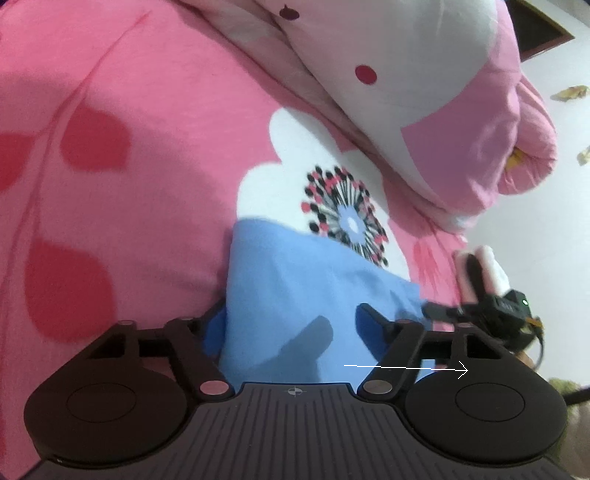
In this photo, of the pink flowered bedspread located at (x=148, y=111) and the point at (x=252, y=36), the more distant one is the point at (x=252, y=36).
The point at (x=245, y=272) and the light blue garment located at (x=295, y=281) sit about three centimetres from each other.
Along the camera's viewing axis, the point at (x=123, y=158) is twelve centimetres out.
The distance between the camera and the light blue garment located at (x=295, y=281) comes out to sixteen centimetres.
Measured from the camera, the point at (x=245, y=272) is fourteen centimetres away.
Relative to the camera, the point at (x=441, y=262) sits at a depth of forty-six centimetres.
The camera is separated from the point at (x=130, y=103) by twelve centimetres.
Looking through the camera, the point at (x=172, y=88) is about fifteen centimetres away.
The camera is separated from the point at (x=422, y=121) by twenty-three centimetres.
